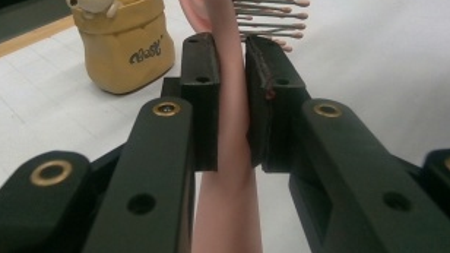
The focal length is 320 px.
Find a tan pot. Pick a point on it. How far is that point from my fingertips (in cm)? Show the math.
Where the fingertips would meet: pixel (226, 70), depth ≈ 10.8 cm
Tan pot: pixel (124, 46), depth ≈ 26.3 cm
Forward = object depth - fingertip depth = 26.3 - 10.8 = 15.5 cm
Right of the fingertips ≈ -7.7 cm
Down from the fingertips ≈ -2.7 cm
Straight-line distance = sqrt(forward^2 + right^2 + down^2) = sqrt(15.5^2 + (-7.7)^2 + (-2.7)^2) = 17.5 cm
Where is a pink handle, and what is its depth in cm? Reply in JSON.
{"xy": [224, 149], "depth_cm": 9.4}
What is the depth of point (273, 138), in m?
0.085
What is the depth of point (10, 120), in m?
0.274
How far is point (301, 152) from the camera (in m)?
0.078
